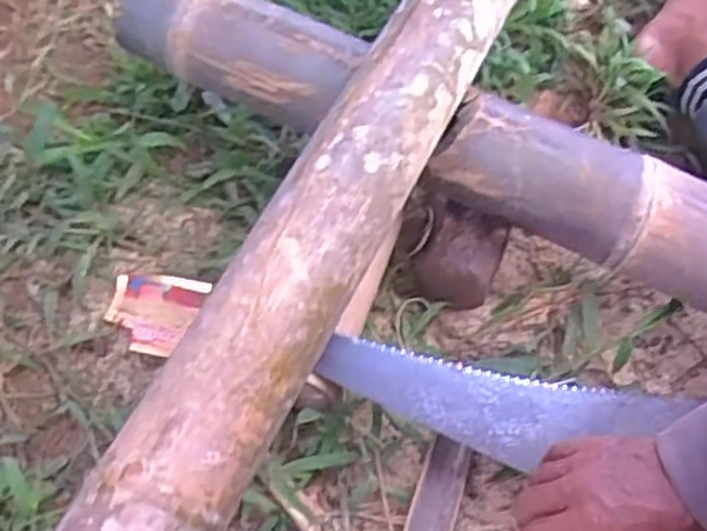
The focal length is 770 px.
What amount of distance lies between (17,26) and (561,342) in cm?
71.7

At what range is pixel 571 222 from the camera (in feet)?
2.10

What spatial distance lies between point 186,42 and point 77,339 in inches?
10.97

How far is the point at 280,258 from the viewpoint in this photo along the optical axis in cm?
49.9

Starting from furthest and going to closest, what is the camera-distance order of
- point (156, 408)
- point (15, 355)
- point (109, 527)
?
point (15, 355) > point (156, 408) > point (109, 527)

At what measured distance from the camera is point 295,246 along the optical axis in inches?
19.80

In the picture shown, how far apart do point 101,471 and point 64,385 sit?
253mm

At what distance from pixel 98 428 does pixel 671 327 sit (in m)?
0.52

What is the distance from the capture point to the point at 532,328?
2.298ft

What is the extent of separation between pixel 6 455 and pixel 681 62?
2.548ft

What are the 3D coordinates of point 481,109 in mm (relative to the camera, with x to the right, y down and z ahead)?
(109, -131, 653)

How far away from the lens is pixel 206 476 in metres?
0.43

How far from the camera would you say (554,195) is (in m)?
0.64

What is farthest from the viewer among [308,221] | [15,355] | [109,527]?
[15,355]

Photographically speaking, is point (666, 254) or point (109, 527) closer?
point (109, 527)

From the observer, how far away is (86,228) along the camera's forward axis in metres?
0.72

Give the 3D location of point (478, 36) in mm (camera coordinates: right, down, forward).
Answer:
(105, -190, 648)

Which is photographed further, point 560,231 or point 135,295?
point 135,295

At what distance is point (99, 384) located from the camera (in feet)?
2.19

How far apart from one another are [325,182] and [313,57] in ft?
0.61

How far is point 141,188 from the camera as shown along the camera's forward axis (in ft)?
2.54

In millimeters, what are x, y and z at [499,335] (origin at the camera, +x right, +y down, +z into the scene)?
(134, 64, 694)
